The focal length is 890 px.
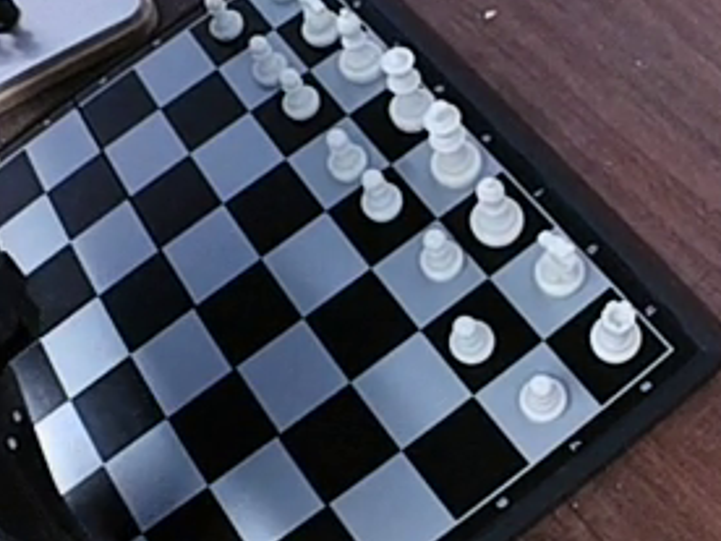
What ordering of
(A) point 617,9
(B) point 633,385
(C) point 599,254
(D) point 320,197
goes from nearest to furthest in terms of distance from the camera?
(B) point 633,385 → (C) point 599,254 → (D) point 320,197 → (A) point 617,9

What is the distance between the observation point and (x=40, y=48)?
44.7cm

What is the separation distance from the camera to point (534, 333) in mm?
310

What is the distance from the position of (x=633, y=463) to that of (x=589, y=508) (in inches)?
0.88

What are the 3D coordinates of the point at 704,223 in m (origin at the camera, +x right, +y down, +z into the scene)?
(0.134, -0.017, 0.328)

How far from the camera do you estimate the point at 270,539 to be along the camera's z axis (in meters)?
0.302

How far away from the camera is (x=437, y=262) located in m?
0.322

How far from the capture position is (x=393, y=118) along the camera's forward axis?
35.4cm

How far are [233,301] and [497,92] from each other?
0.142 metres

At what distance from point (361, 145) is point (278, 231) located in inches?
1.92

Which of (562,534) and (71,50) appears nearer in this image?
(562,534)

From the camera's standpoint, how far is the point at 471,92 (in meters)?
0.375

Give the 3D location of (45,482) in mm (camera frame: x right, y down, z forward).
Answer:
(-105, 71, 279)

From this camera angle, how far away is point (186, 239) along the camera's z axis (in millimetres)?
357

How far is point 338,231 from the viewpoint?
1.126 feet

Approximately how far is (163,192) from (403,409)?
14.0cm

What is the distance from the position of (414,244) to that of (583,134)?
3.47 inches

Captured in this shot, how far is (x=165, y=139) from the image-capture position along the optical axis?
1.249 ft

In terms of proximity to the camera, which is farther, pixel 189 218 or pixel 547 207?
pixel 189 218

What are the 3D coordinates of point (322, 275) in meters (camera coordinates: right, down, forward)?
(-0.014, 0.002, 0.337)

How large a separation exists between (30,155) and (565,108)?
24.5 centimetres

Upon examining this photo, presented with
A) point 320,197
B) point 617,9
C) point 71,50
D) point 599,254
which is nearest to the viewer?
point 599,254

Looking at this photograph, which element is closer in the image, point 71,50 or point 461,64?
point 461,64
